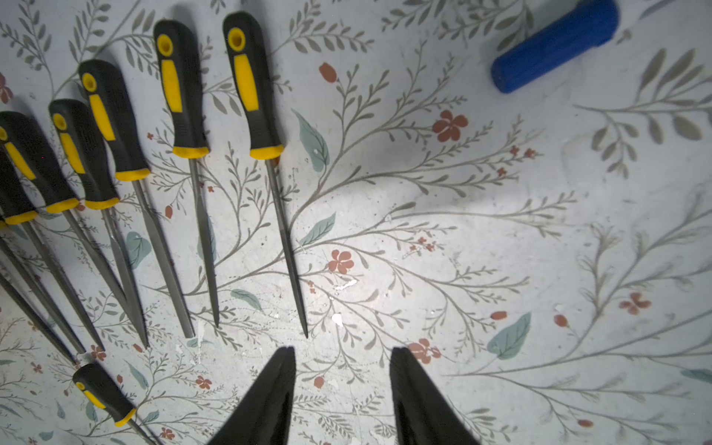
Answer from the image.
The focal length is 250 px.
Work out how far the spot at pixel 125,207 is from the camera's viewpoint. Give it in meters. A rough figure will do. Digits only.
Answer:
0.17
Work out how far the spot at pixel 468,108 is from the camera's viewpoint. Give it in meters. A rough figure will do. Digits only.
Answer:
0.12
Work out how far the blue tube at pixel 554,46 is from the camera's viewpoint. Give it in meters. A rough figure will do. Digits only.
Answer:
0.09
